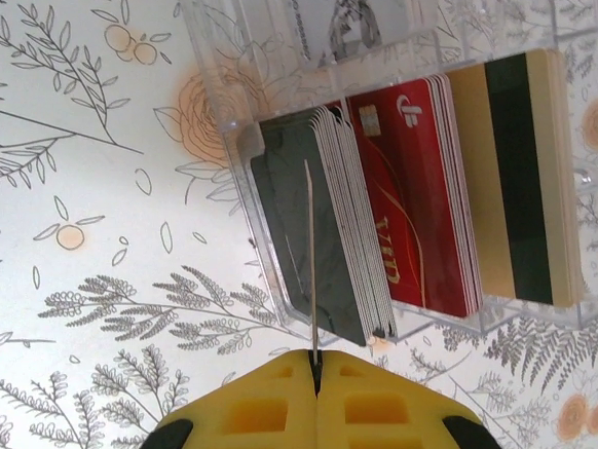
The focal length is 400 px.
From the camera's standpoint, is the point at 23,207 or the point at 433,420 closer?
the point at 433,420

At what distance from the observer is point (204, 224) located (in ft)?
0.58

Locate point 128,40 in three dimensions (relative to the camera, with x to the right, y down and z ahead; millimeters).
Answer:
(-65, -70, 153)

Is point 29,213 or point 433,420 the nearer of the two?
point 433,420

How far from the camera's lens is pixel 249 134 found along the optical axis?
17.7 cm

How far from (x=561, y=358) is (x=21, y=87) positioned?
0.38 m

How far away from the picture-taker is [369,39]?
0.13 meters

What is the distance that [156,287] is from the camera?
0.17 metres

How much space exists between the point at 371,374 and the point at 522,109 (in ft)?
0.31

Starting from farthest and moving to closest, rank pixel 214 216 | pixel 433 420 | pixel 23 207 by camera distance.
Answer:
pixel 214 216 → pixel 23 207 → pixel 433 420

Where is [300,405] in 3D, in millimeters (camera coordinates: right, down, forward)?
(0, 30, 67)

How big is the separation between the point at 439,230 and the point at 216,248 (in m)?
0.10

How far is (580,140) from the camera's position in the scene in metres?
0.28

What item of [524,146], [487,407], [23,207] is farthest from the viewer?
[487,407]

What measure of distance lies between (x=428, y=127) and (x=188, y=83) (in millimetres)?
99

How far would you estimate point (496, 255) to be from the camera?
0.476ft

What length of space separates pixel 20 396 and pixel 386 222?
15.5 centimetres

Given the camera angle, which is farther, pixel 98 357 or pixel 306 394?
pixel 98 357

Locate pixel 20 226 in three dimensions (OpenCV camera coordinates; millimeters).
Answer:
(-101, 1, 147)

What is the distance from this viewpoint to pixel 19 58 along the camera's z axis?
5.51 inches

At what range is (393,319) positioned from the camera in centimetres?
15.5

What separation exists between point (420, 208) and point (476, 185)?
0.072ft

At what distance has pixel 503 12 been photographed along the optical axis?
0.23 metres
